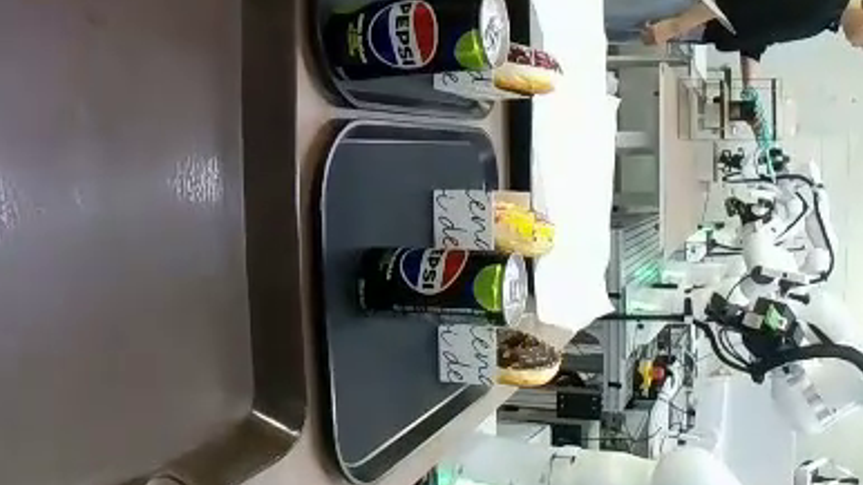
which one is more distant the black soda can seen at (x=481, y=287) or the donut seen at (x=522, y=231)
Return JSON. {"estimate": "donut"}
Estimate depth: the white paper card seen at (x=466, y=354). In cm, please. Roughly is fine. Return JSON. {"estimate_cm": 71}
